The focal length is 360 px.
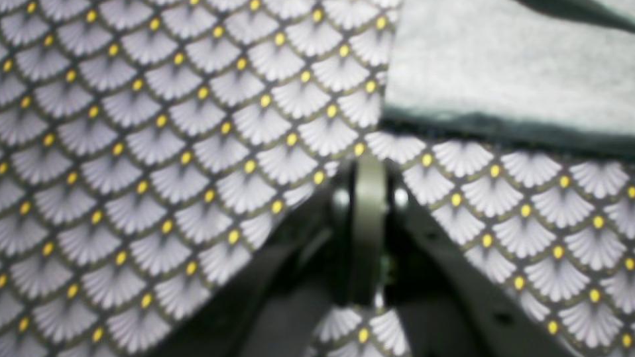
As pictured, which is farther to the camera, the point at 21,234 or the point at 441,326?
the point at 21,234

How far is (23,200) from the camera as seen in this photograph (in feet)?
0.720

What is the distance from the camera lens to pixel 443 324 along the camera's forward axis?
0.069 metres

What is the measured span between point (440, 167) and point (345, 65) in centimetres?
8.1

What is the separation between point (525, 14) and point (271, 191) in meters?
0.181

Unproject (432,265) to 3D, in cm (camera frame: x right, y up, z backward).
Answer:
(2.5, -1.9, -7.4)

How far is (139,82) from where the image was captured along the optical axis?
0.227 meters

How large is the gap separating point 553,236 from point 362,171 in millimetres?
144

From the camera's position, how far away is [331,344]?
178mm

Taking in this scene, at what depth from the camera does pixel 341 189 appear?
99mm

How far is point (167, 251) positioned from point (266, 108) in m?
0.095

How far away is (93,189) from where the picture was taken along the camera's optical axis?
0.215m

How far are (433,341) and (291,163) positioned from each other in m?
0.143

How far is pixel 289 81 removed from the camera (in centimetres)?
21.6

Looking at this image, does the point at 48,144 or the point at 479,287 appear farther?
the point at 48,144

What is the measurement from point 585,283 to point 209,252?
0.657 ft

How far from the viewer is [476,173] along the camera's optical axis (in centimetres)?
19.2

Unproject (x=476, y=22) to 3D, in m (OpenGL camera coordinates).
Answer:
(0.093, 0.091, -0.208)

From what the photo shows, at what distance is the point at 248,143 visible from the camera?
210 millimetres

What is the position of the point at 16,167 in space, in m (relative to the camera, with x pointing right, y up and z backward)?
(-0.170, 0.006, -0.225)

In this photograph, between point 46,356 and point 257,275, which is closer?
point 257,275
